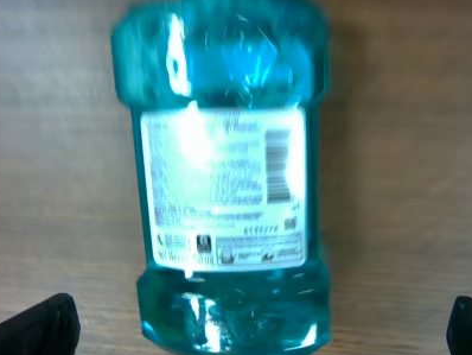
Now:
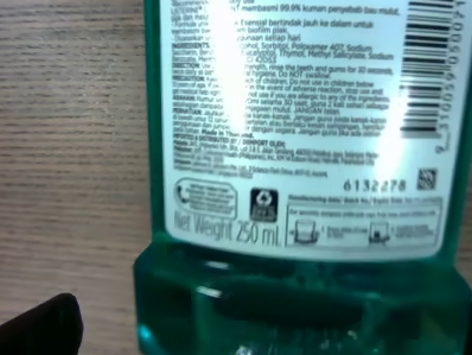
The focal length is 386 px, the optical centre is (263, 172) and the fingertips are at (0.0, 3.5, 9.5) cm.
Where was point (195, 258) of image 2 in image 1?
[170, 275]
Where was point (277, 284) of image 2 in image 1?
[214, 286]
